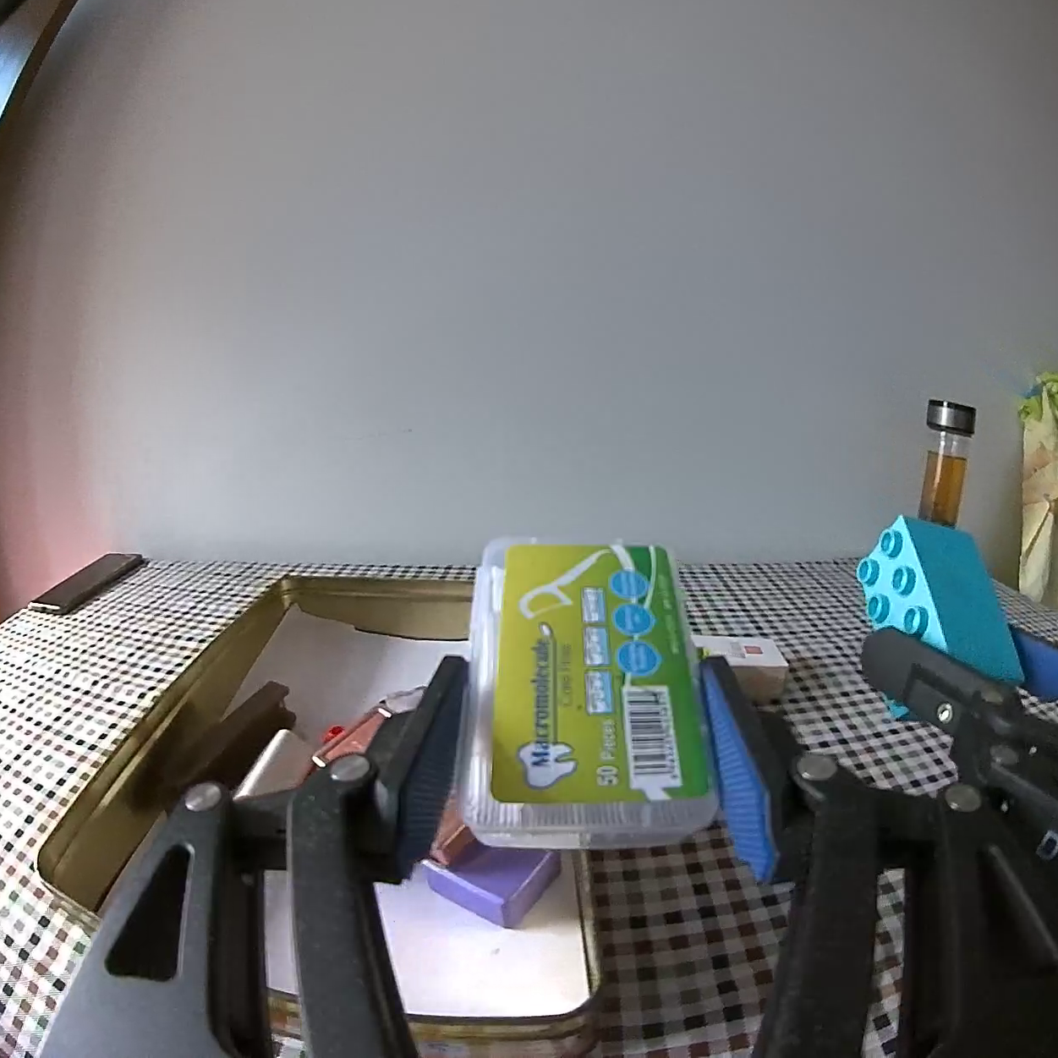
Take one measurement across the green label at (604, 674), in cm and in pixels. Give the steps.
Real size ≈ 4.2 cm
Endpoints: (497, 674), (693, 674)
Size in pixels = 693 - 497 = 196 px
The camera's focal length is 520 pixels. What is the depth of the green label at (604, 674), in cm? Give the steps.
Distance from the camera = focal length · real size / size in pixels = 520 · 4.2 / 196 = 11.1 cm
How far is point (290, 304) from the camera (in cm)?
43.6
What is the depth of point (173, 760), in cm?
17.2
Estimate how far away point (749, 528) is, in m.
0.565
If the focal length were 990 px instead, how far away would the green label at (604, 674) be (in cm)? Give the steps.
Distance from the camera = focal length · real size / size in pixels = 990 · 4.2 / 196 = 21.2 cm
